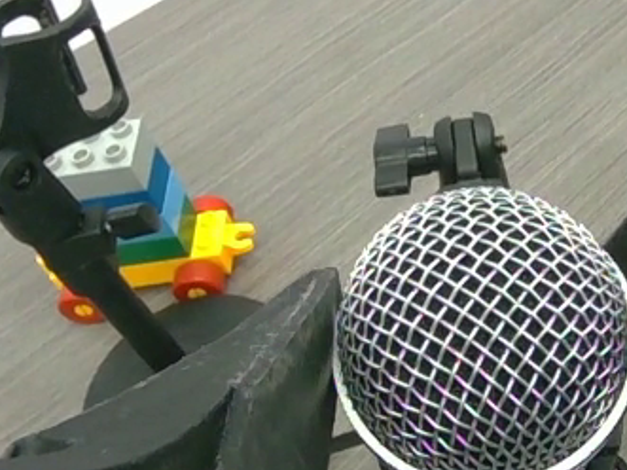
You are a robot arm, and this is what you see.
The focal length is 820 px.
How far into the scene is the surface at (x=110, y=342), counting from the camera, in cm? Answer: 48.2 cm.
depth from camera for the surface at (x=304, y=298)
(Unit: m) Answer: 0.132 m.
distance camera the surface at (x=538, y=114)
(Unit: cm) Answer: Roughly 50.2 cm from the viewpoint.
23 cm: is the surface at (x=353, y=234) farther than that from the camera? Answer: Yes
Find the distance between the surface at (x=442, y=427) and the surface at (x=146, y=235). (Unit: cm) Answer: approx 34.6 cm
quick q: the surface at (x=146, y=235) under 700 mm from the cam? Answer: Yes
